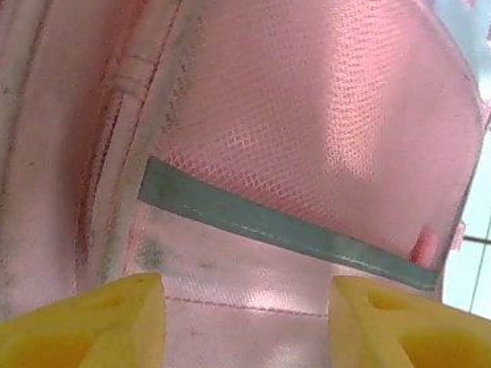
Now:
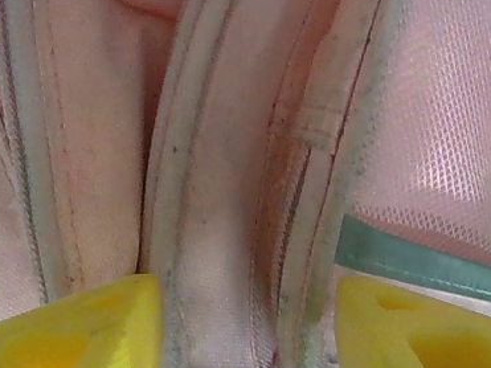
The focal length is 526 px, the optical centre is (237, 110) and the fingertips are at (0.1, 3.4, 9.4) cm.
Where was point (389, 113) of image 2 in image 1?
[203, 68]
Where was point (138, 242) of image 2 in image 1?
out of view
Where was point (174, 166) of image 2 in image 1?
[4, 106]
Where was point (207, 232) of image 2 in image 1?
[34, 175]
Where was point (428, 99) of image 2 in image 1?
[246, 61]
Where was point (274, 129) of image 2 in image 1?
[106, 83]
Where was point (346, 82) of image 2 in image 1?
[158, 35]
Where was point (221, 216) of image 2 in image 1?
[49, 160]
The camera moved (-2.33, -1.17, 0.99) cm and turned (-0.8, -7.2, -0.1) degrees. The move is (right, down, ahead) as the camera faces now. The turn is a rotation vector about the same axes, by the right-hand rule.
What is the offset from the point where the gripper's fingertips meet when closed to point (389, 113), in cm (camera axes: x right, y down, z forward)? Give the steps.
Match in image 1: (203, 68)
Lens distortion: small
Without the rotation = (203, 68) rotated by (0.8, 7.2, 0.1) degrees = (269, 61)
Parallax in x = 269 - 389 = -120 px
Pixels from centre = 269 - 237 = 32 px
Depth = (focal length * move right - pixels from centre * move ahead) / parallax = (526 * (-2.33) - 32 * 0.99) / (-120) = (-1225.58 - 31.68) / (-120) = -1257.26 / (-120) = 10.5 cm
Right of the camera = (x - centre x) * depth / focal length = (389 - 237) * 10.5 / 526 = 3.0 cm
Down from the camera = (y - centre y) * depth / focal length = (113 - 110) * 10.5 / 526 = 0.1 cm
From the fingertips = (right, down, depth) - fingertips = (3.0, 0.1, 10.5) - (0.1, 3.4, 9.4) = (2.9, -3.3, 1.1) cm
Between the fingers? no
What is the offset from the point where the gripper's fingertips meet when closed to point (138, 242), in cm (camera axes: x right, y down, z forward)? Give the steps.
Match in image 1: out of view, so can't triangulate
Estimated depth ~ 9.9 cm
Right of the camera = (x - centre x) * depth / focal length = (138 - 237) * 9.9 / 526 = -1.9 cm
Down from the camera = (y - centre y) * depth / focal length = (242 - 110) * 9.9 / 526 = 2.5 cm
From the fingertips = (right, down, depth) - fingertips = (-1.9, 2.5, 9.9) - (0.1, 3.4, 9.4) = (-2.0, -0.9, 0.5) cm
Between the fingers? maybe
